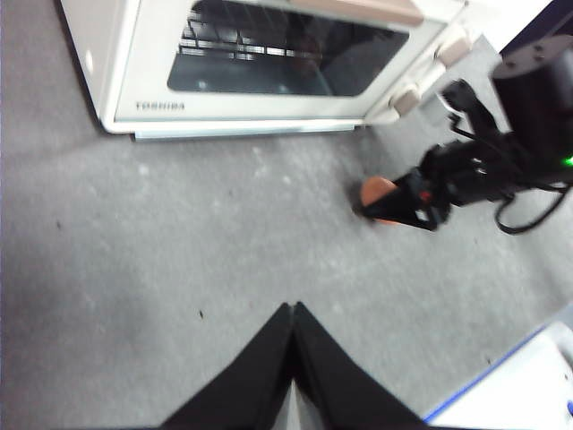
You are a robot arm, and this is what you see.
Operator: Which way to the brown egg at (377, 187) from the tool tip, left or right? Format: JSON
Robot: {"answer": "right"}
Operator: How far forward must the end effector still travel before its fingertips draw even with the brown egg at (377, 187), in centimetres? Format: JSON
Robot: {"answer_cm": 33.4}
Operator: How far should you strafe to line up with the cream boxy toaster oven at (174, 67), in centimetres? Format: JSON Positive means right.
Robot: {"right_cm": -8.9}
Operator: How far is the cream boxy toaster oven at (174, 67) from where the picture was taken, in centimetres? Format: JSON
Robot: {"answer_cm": 30.1}
